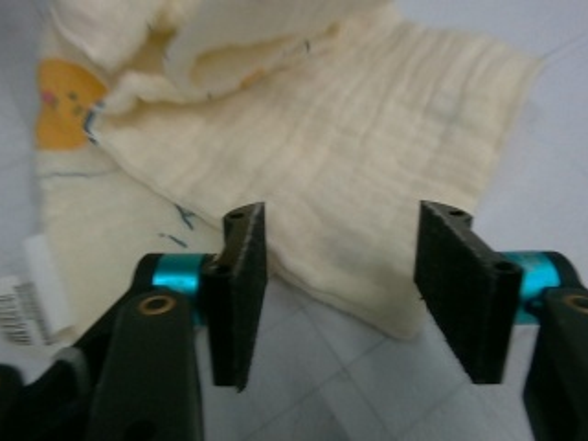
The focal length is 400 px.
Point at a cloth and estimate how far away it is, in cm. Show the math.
Location: (364, 133)
Endpoints: (39, 161), (487, 174)
Apparent span = √((487 - 39)² + (174 - 161)²) = 448 px
Physical span ≈ 15.0 cm
Depth = focal length · physical span / apparent span = 400 · 15.0 / 448 = 13.4 cm
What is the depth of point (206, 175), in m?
0.131
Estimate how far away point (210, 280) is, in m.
0.069
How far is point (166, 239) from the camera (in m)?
0.120
